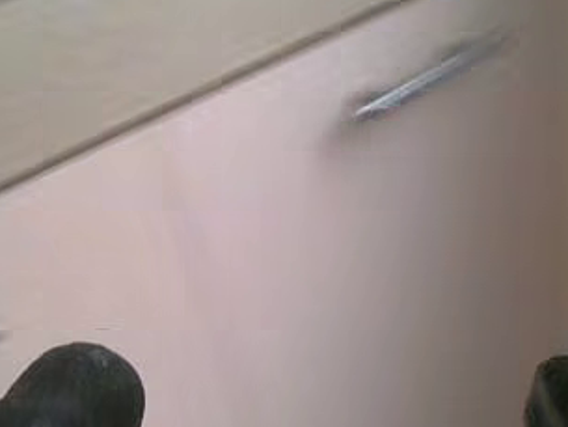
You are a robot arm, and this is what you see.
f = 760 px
**Give me the depth of point <77, 10>. (in millimetres) Tell me briefly.**
From where the picture was taken, point <77, 10> is about 346 millimeters away.

**How far away from the viewer does point <177, 235> sit? (in millimetres) Tell me briefly.**
Point <177, 235> appears at a camera distance of 409 millimeters.

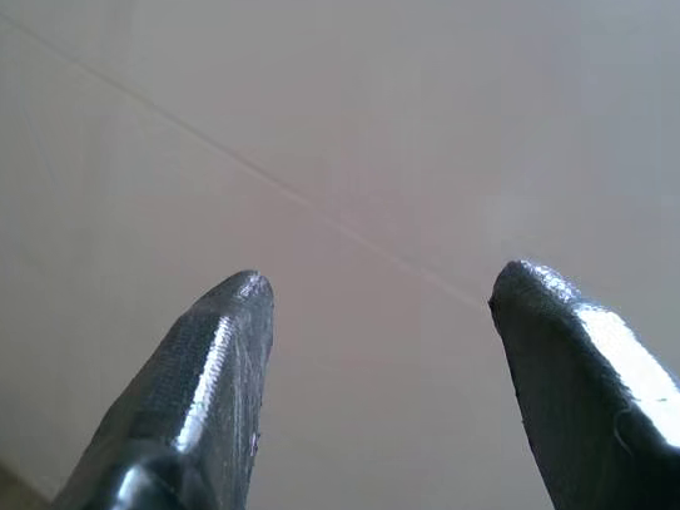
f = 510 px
**Give me the depth of point <197, 82>. (in millimetres) Tell me briefly.**
From where the picture was taken, point <197, 82> is about 403 millimeters away.

**How far away from the viewer does point <103, 90> sit? (in millimetres) Tell me briefly.**
Point <103, 90> appears at a camera distance of 445 millimeters.

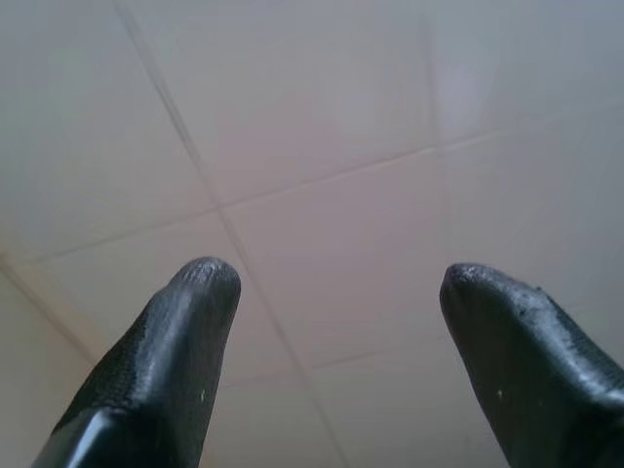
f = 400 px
**Give me the depth of point <60, 339>. (in millimetres) Tell me briefly.**
From where the picture was taken, point <60, 339> is about 420 millimeters away.

**How far away from the viewer does point <426, 151> sit? (in millimetres) Tell me briefly.**
Point <426, 151> appears at a camera distance of 349 millimeters.

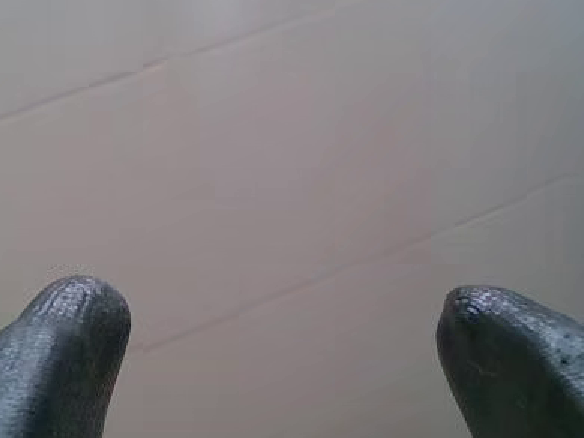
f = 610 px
**Give me the depth of point <493, 50>. (in millimetres) Tell me briefly.**
From where the picture was taken, point <493, 50> is about 536 millimeters away.

**How far away from the viewer does point <86, 36> sit? (in millimetres) Tell me briefly.**
Point <86, 36> appears at a camera distance of 398 millimeters.

